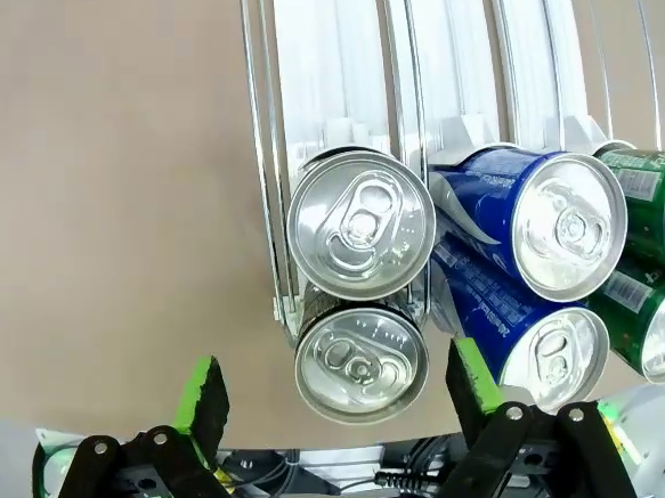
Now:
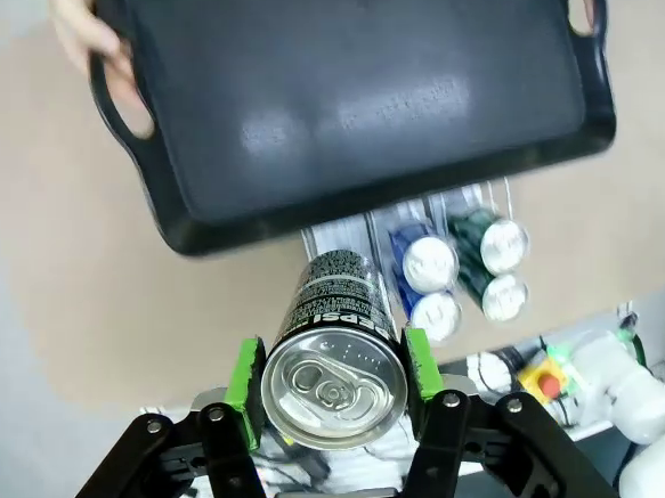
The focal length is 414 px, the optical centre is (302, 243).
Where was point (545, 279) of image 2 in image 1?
hidden
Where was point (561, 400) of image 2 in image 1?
hidden
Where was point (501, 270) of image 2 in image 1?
out of view
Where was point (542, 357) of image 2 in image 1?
hidden
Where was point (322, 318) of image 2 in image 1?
moved
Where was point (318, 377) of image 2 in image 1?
moved
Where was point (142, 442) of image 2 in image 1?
on the gripper
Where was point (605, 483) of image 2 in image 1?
on the gripper
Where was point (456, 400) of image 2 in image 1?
on the gripper
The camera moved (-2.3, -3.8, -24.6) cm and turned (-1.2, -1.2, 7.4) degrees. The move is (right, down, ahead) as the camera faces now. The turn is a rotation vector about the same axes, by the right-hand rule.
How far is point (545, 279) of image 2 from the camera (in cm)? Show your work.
Match in image 1: hidden, so can't triangulate
Depth by eye ≈ 50.9 cm
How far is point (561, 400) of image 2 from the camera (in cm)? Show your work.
Match in image 1: hidden, so can't triangulate
Depth by eye ≈ 65.9 cm
